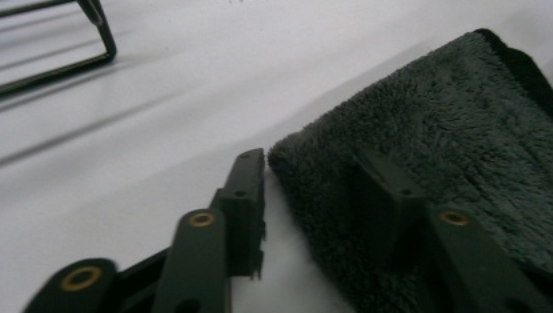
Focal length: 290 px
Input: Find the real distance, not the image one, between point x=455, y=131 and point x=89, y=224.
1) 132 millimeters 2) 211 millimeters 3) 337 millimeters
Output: 1
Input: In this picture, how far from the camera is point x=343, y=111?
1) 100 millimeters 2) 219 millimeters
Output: 1
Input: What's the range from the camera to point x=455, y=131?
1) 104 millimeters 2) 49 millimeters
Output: 1
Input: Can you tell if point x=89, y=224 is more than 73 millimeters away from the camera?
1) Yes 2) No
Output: 1
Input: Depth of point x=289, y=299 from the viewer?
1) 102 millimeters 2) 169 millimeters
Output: 1
